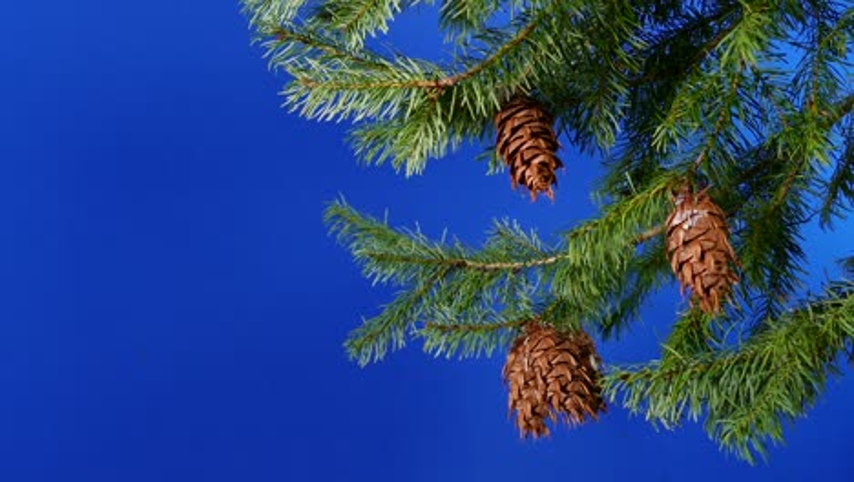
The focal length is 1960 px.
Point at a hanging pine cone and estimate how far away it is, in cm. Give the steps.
Pixel: (701, 249)
Edges: (687, 188), (716, 311)
Size in the image = √((716 − 687)² + (311 − 188)²) = 126 px
Physical size ≈ 7.2 cm
Distance = focal length × physical size ÷ size in the image = 1960 × 7.2 ÷ 126 = 112.0 cm
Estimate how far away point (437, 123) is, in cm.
114.5
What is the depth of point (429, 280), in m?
1.31
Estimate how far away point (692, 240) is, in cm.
112.0
